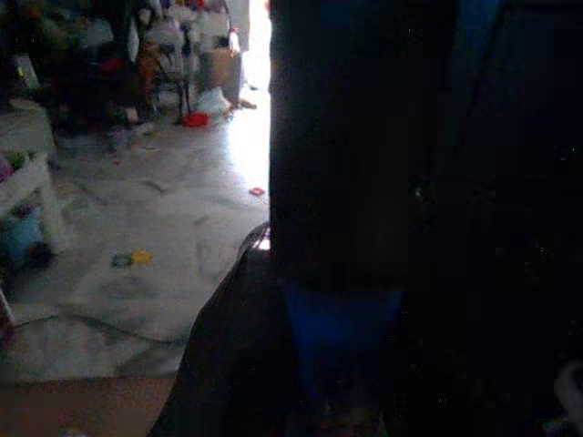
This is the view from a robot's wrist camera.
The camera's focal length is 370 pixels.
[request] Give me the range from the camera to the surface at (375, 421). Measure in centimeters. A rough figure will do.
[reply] 7 cm
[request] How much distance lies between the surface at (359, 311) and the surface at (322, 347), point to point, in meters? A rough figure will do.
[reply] 0.01 m
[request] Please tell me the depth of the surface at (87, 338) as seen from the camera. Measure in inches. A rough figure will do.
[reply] 42 in
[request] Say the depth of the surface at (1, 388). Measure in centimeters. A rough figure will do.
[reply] 93 cm
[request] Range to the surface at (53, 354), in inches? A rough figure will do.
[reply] 40 in
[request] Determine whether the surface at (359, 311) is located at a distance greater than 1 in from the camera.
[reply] yep
